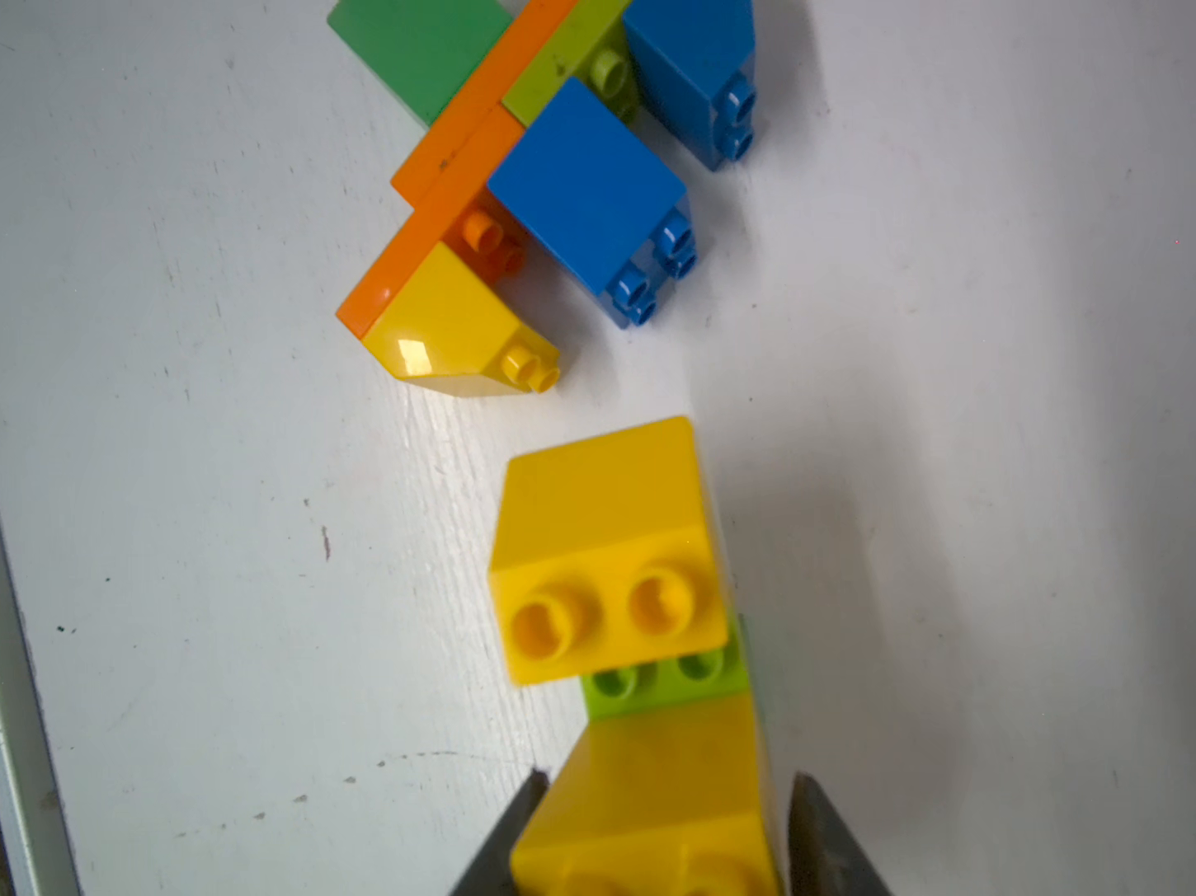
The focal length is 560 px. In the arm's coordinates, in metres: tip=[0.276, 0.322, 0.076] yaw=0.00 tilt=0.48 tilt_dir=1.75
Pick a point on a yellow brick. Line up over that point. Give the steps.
Yellow brick: at (652, 840)
Spot straight below the gripper: (660, 808)
Gap right in the picture ≈ 0.002 m
Gap up in the picture ≈ 0.011 m (measured parallel to the ground, though from here the point appears below the landing spot)
Picture right, in the arm's axes = (cos(yaw), sin(yaw)) = (cos(0.00), sin(0.00)) = (1.000, 0.000)
Picture up, in the arm's axes = (-sin(yaw), cos(yaw)) = (0.000, 1.000)
Move = gap right * picture right + gap up * picture up = 0.002 * (1.000, 0.000) + 0.011 * (0.000, 1.000) = (0.002, 0.011) m
Target = tip + move = (0.276, 0.322) + (0.002, 0.011) = (0.278, 0.333) m
Length of the move = sqrt(0.002^2 + 0.011^2) = 0.011 m
Lined up before moving (within 0.02 m)? 0.011 < 0.02, so yes
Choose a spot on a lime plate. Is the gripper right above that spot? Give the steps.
Lime plate: at (665, 687)
Spot straight below the gripper: (660, 808)
Gap right in the picture ≈ 0.001 m
Gap up in the picture ≈ 0.020 m
Picture right, in the arm's axes = (cos(yaw), sin(yaw)) = (cos(0.00), sin(0.00)) = (1.000, 0.000)
Picture up, in the arm's axes = (-sin(yaw), cos(yaw)) = (0.000, 1.000)
Move = gap right * picture right + gap up * picture up = 0.001 * (1.000, 0.000) + 0.020 * (0.000, 1.000) = (0.001, 0.020) m
Target = tip + move = (0.276, 0.322) + (0.001, 0.020) = (0.277, 0.342) m
Length of the move = sqrt(0.001^2 + 0.020^2) = 0.02002 m
Lined up (within 0.02 m)? 0.02002 >= 0.02, so no
